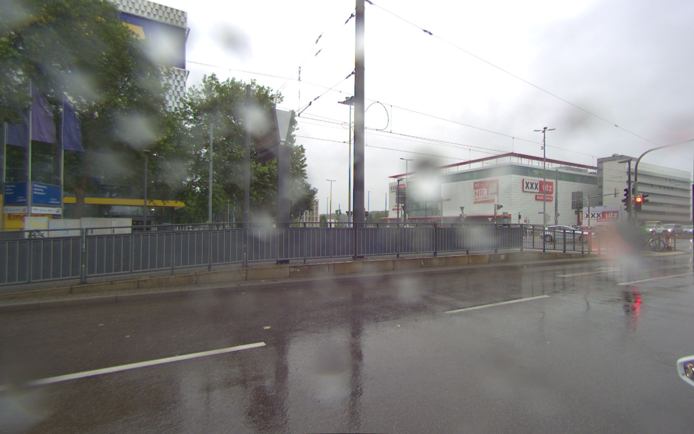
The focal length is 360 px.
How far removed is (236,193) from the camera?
132ft

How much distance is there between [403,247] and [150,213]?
49425mm

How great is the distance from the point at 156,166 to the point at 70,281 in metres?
27.7

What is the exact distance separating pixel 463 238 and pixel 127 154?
29.9 m

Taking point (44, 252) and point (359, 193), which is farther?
point (359, 193)

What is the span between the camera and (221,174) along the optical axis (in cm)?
3606

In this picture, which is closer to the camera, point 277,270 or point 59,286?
point 59,286

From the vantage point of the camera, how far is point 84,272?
20.8ft

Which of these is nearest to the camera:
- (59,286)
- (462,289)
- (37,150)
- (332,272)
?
(59,286)

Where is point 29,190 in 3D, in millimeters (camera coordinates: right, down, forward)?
(-21920, -1949, 24340)

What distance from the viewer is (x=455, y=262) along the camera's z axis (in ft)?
36.2

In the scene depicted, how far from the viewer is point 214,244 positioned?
747 cm

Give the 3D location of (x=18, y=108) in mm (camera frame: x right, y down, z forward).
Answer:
(-24264, -7819, 26076)

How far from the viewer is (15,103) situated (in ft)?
70.9

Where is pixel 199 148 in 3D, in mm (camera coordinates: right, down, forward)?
(-17543, -7985, 41504)

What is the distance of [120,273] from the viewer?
6876 mm

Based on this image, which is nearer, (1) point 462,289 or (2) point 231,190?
(1) point 462,289

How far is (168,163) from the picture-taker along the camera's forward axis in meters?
30.1

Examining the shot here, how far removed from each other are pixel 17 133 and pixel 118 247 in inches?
1135

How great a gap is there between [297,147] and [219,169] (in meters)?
8.79

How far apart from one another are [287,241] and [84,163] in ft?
105

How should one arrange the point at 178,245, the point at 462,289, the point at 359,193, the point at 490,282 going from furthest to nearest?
the point at 490,282 → the point at 462,289 → the point at 359,193 → the point at 178,245

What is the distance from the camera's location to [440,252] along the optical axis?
10844 millimetres
